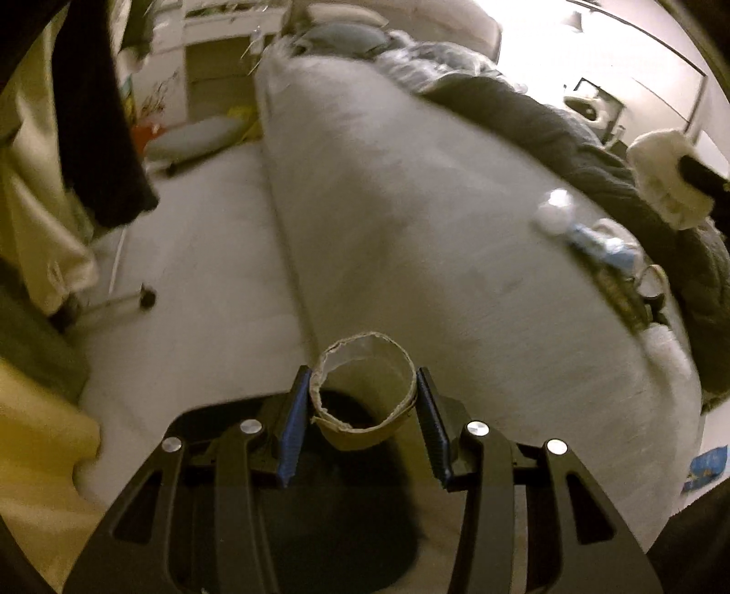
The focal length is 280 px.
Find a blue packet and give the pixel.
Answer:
(607,249)

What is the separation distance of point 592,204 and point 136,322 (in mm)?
962

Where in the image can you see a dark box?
[625, 297]

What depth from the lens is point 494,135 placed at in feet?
1.225

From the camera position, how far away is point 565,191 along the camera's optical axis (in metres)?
0.309

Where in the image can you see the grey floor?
(205, 255)

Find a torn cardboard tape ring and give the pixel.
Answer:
(365, 397)

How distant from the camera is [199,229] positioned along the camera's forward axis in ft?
2.336

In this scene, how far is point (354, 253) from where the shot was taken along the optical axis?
0.941ft

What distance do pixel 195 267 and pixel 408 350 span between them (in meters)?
0.647

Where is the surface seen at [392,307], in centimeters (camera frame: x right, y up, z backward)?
(2.5, -0.5, -23.2)

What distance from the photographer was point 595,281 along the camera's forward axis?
189 millimetres

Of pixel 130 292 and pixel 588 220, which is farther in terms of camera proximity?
pixel 130 292

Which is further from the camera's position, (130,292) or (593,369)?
(130,292)

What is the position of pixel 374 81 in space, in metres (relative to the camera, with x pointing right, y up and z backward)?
(0.025, 0.480, -0.471)

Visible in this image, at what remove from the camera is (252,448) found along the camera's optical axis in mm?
68

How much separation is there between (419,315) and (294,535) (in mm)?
266

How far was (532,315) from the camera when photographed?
0.533 feet

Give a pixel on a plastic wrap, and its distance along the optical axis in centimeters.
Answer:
[555, 214], 19.8 centimeters

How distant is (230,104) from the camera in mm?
1132

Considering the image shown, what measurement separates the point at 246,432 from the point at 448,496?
0.181 metres

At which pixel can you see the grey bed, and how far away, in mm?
[433, 205], 221 mm

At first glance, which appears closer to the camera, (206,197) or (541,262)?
(541,262)
